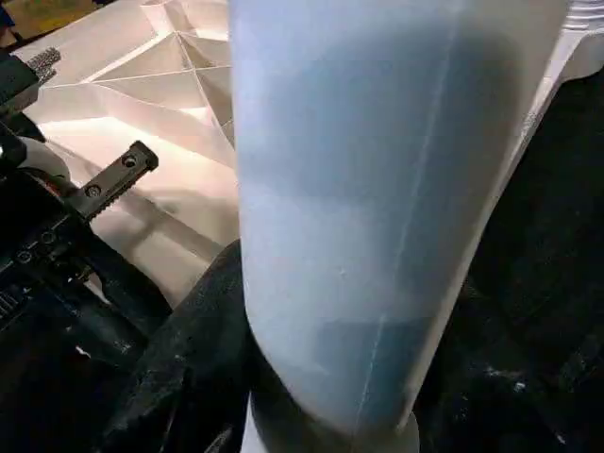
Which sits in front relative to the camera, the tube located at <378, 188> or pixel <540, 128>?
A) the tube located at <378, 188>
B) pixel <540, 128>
A)
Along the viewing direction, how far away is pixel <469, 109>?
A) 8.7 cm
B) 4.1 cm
B)
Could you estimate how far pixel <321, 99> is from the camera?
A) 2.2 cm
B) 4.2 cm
B)
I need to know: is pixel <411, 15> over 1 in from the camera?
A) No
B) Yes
B)
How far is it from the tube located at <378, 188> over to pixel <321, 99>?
1.2 cm.
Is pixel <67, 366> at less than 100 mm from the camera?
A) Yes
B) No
B)
